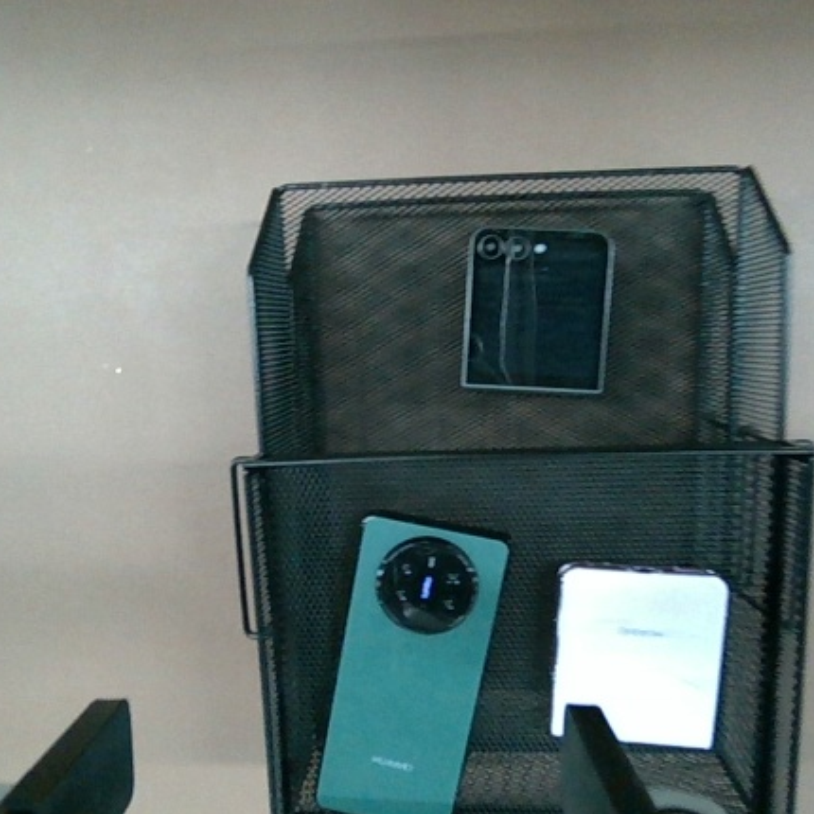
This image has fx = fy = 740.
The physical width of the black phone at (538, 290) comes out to 72 millimeters.
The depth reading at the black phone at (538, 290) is 372 millimeters.
